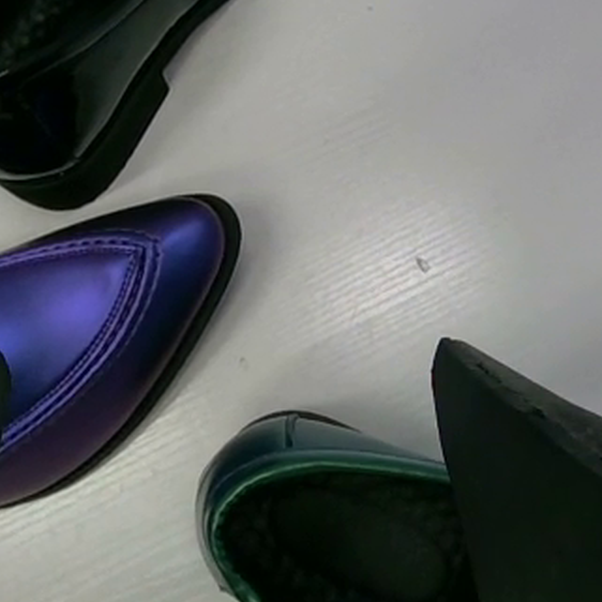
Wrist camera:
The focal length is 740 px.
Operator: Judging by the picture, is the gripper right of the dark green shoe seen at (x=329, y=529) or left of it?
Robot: left
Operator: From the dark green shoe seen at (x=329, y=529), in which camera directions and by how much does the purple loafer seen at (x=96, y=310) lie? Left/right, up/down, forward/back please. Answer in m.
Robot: 0.088 left; 0.077 up; 0.022 forward
